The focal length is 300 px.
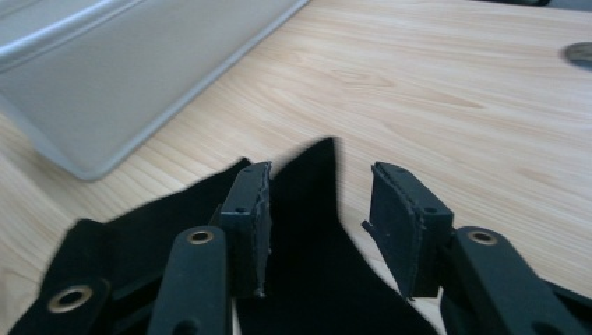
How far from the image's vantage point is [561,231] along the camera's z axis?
0.161 metres

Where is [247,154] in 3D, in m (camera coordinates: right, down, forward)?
(-0.036, -0.010, 0.231)

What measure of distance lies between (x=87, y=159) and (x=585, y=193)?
0.326m

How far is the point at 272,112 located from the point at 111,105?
12.4cm

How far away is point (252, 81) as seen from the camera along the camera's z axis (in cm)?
29.5

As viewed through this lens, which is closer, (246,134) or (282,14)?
(246,134)

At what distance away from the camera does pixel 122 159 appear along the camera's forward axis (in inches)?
9.61

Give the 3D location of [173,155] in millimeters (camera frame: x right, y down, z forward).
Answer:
(-97, -9, 242)

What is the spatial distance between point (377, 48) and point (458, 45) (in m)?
0.076

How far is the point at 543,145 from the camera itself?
0.199m

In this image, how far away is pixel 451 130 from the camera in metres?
0.219

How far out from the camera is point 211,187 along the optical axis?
21.2 cm

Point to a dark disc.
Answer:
(580, 52)

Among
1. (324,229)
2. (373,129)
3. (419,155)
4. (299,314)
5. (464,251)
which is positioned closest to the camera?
(464,251)

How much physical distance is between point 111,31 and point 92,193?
0.118 m

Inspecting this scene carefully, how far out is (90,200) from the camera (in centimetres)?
22.3

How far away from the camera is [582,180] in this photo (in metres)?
0.179

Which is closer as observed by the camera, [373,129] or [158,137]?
[373,129]
